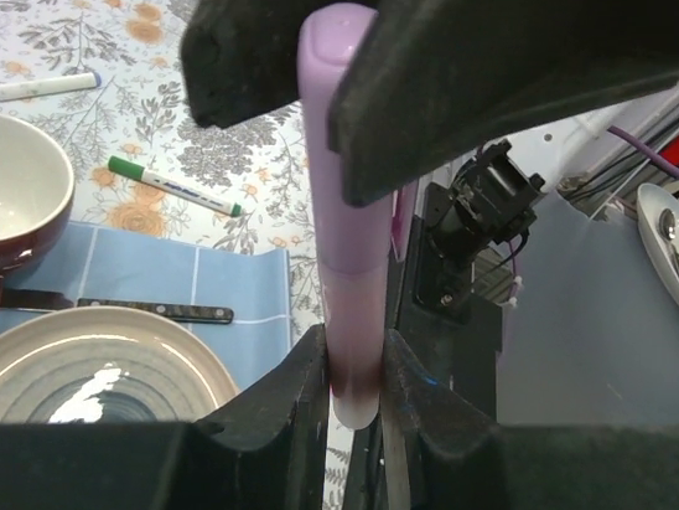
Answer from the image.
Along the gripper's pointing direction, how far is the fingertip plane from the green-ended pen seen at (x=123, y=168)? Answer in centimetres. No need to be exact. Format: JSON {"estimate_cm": 27}
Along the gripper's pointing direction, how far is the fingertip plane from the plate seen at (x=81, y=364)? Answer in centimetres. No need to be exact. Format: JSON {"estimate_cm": 8}
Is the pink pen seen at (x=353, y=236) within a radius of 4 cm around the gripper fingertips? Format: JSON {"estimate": false}
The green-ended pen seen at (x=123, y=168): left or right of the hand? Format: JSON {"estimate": "left"}
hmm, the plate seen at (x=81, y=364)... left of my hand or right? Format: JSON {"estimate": "left"}
